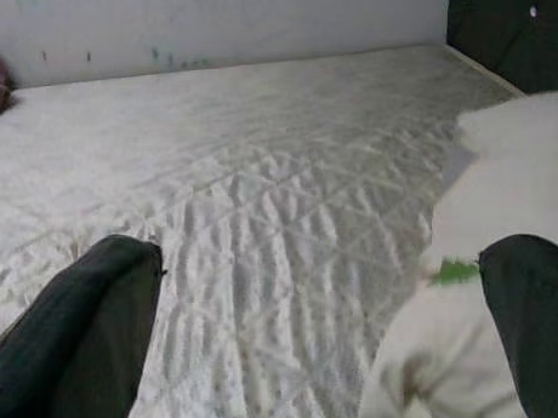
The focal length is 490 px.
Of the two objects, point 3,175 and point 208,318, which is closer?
point 208,318

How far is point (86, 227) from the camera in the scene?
0.75m

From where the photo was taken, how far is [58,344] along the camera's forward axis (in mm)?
62

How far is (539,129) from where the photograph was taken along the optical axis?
56.3 centimetres

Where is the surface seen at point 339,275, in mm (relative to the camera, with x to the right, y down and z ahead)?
(74, 84, 610)

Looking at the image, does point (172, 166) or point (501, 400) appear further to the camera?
point (172, 166)

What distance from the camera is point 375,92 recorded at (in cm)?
112.4

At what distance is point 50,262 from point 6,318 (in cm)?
10.6

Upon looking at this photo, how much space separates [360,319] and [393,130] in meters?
0.51

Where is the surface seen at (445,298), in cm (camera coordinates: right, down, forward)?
(13.4, 7.3, 39.4)

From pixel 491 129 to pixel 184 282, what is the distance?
43.8 cm

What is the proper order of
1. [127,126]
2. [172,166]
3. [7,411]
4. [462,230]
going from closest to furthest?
1. [7,411]
2. [462,230]
3. [172,166]
4. [127,126]

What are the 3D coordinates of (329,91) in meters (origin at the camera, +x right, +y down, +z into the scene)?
(0.117, -0.272, 1.157)

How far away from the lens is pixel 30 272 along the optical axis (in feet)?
2.20

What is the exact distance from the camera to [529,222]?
16.90 inches

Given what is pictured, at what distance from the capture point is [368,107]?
105.4 centimetres

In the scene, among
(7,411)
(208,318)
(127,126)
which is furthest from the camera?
(127,126)

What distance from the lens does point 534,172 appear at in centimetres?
48.7

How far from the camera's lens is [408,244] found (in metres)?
0.66

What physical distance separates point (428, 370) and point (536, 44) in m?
0.86

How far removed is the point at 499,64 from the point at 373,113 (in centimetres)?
35.4

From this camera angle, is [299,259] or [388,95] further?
[388,95]

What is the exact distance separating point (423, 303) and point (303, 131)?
0.63m
